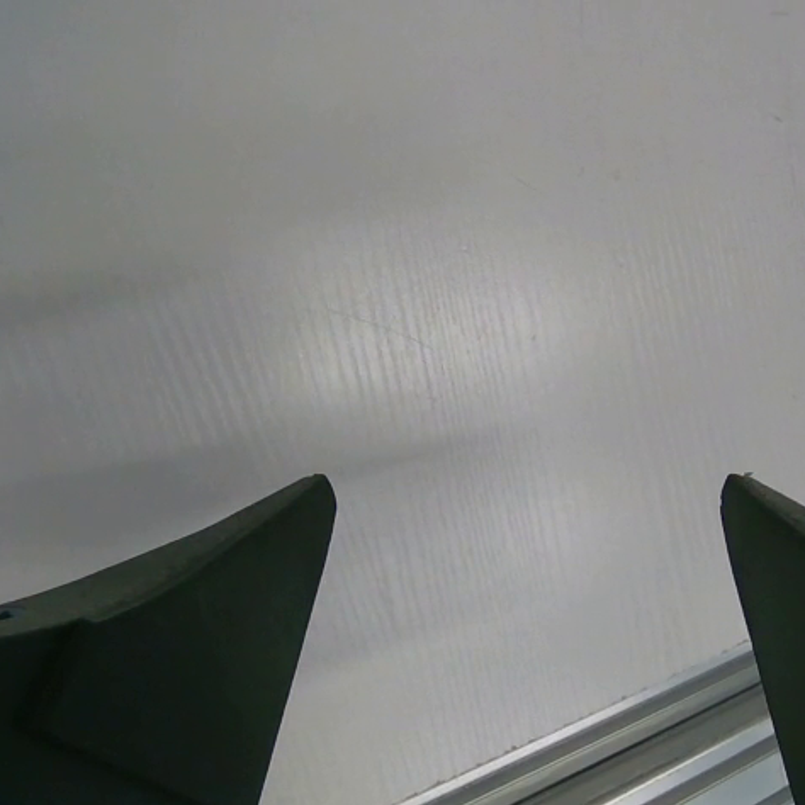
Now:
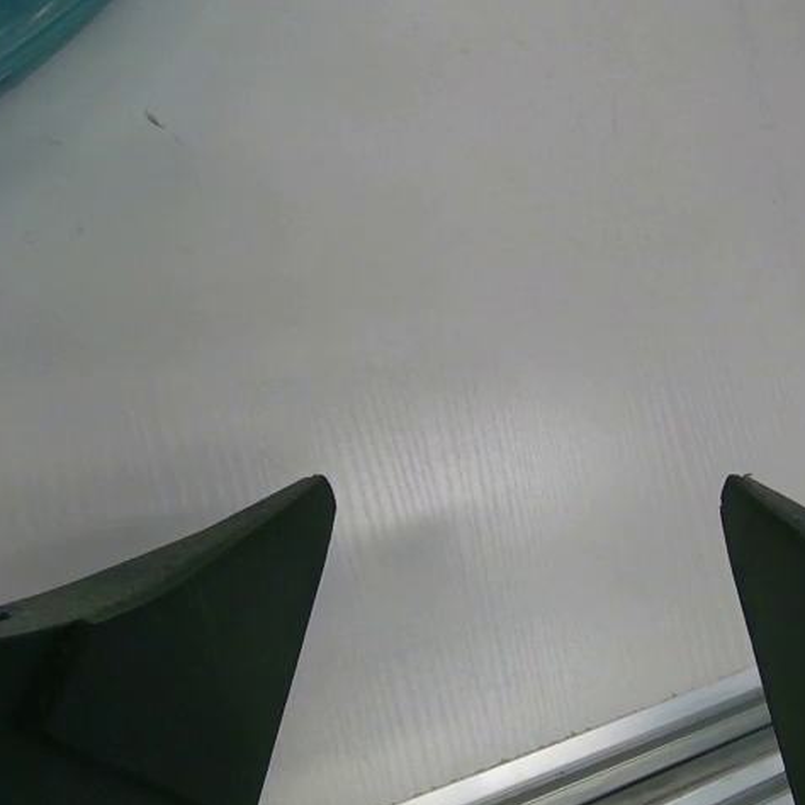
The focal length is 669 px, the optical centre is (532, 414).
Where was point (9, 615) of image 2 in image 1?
on the gripper
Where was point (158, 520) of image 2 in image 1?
[6, 577]
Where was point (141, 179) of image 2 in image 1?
out of view
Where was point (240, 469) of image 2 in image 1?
[105, 507]
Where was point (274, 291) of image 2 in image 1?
[127, 278]
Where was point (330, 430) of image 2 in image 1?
[217, 451]
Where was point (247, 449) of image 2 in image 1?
[111, 482]
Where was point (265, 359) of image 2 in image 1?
[124, 368]
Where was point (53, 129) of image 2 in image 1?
out of view
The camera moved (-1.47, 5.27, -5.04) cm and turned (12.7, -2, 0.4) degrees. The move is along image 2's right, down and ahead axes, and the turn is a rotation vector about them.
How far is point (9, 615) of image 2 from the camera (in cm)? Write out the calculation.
Match in image 1: it moves with the camera, so can't triangulate
Depth ≈ 7.5 cm
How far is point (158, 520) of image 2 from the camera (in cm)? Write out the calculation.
Match in image 1: (6, 577)
Lens distortion: too large to triangulate
Depth ≈ 23.2 cm
